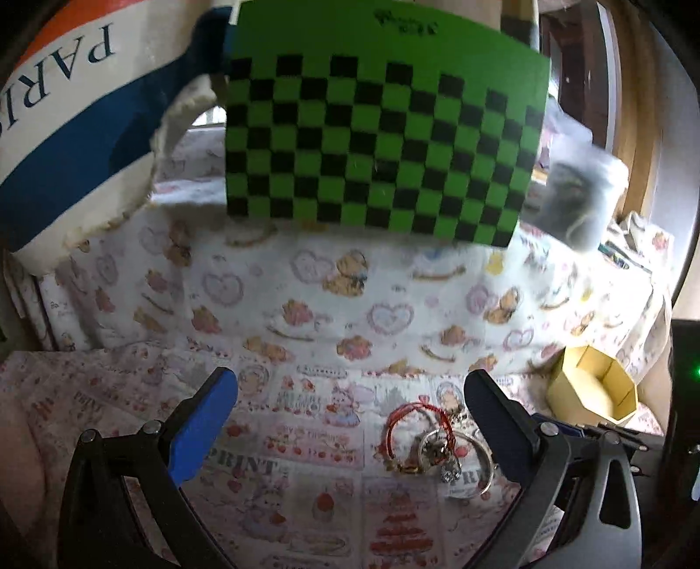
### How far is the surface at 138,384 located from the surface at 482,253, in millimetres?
307

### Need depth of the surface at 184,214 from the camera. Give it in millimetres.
161

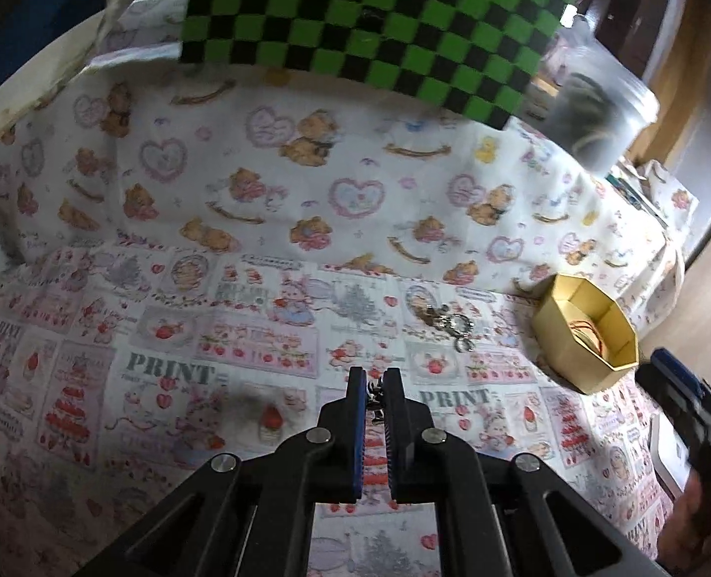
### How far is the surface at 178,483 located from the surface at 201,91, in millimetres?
201

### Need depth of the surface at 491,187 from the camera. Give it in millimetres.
188

